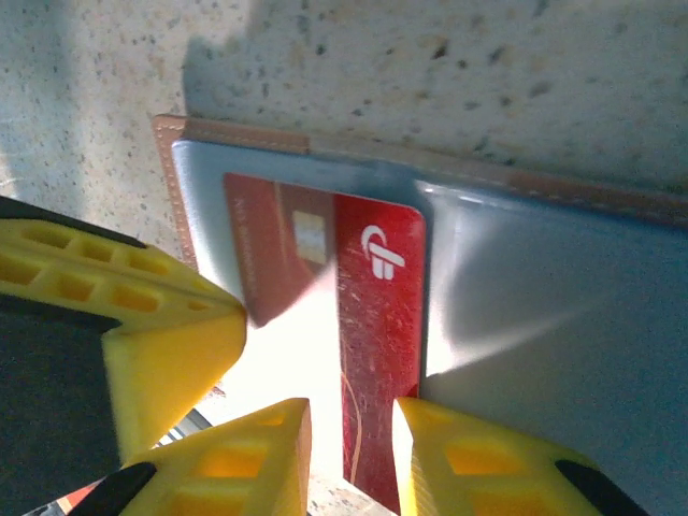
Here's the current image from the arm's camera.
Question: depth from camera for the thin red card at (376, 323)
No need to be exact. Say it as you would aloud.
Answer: Nine centimetres

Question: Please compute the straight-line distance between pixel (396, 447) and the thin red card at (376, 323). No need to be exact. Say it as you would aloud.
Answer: Three centimetres

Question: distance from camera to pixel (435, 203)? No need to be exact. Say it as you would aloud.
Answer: Seven centimetres

